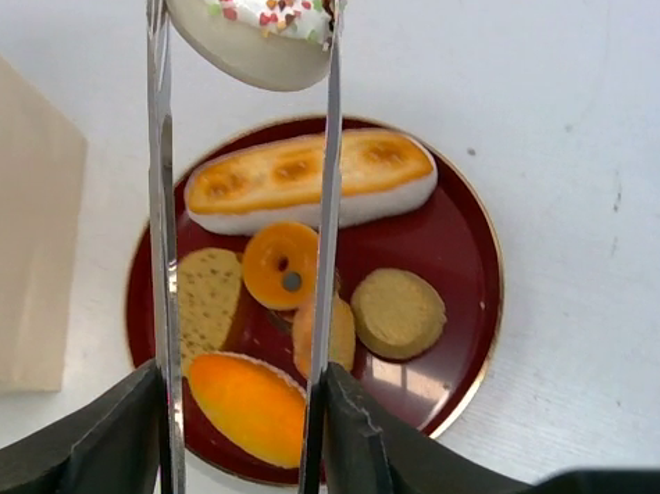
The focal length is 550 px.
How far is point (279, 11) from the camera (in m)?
0.16
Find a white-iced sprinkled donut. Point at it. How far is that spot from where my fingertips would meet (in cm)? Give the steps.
Where the fingertips would meet: pixel (244, 372), depth: about 14.9 cm
White-iced sprinkled donut: pixel (261, 25), depth: about 16.1 cm
Ahead = object depth - fingertip depth = 16.1 - 14.9 = 1.2 cm
Right of the fingertips: about 0.5 cm
Down from the fingertips: about -10.2 cm
Straight-line distance = sqrt(ahead^2 + right^2 + down^2) = sqrt(1.2^2 + 0.5^2 + (-10.2)^2) = 10.3 cm
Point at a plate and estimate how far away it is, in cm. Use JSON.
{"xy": [443, 242], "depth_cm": 42.3}
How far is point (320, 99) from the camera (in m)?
0.49
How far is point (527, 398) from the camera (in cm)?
38.3
